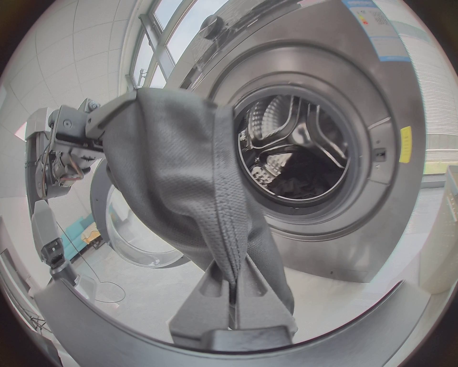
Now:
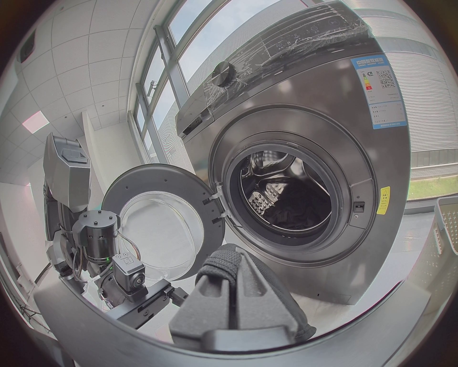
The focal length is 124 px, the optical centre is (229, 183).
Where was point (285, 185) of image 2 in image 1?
[287, 156]
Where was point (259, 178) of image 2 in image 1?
[259, 151]
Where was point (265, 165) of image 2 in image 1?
[264, 136]
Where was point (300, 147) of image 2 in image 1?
[305, 84]
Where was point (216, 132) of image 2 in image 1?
[207, 90]
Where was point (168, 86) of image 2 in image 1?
[158, 72]
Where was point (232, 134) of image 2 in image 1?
[225, 87]
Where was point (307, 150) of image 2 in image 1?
[313, 88]
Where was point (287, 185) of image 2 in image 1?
[290, 155]
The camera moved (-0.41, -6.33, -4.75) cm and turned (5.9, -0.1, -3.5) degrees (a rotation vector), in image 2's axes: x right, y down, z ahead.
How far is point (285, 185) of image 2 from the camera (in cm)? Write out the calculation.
In image 1: (287, 156)
Lens distortion: too large to triangulate
Depth by eye ≈ 56.5 cm
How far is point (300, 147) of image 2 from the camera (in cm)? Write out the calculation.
In image 1: (305, 84)
Lens distortion: too large to triangulate
Depth by eye ≈ 20.5 cm
